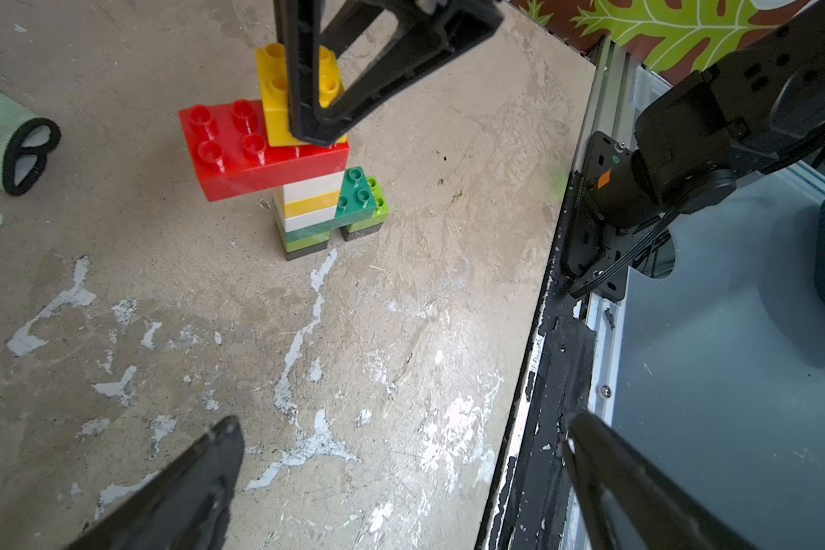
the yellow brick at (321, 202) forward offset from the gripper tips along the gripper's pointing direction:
4.6 in
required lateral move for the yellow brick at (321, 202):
Left
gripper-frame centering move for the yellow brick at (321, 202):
2.0 in to the left; 0.8 in up
